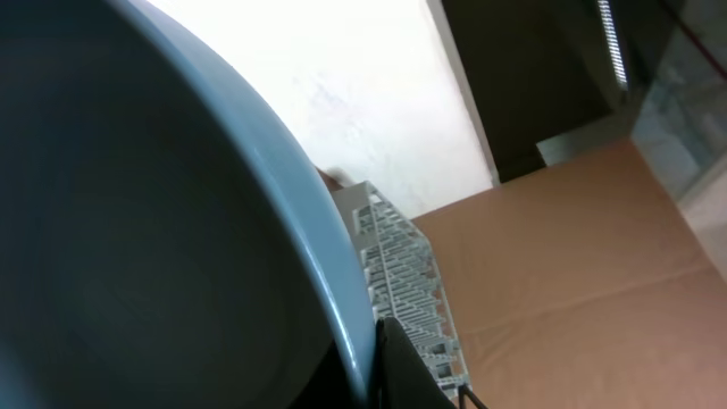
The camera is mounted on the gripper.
**Question:** If you measured from the camera, how much farther would point x=437, y=333 be than point x=231, y=116? Answer in cm.
**Answer:** 100.3

**Question:** I need to know: is point x=546, y=215 over 200 cm from the camera?
**Answer:** No

**Question:** Give the 3D distance separating point x=546, y=215 and point x=703, y=372. Answer in cm.
**Answer:** 53.0

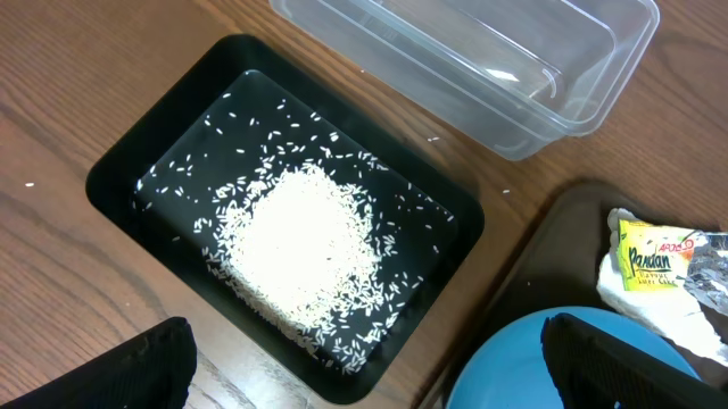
**Question:** I need to know: is point x=135, y=352 over 14 cm from the camera?
**Answer:** No

**Question:** Give the 3D distance separating point x=341, y=159 and point x=232, y=270. Answer in cm.
**Answer:** 13.4

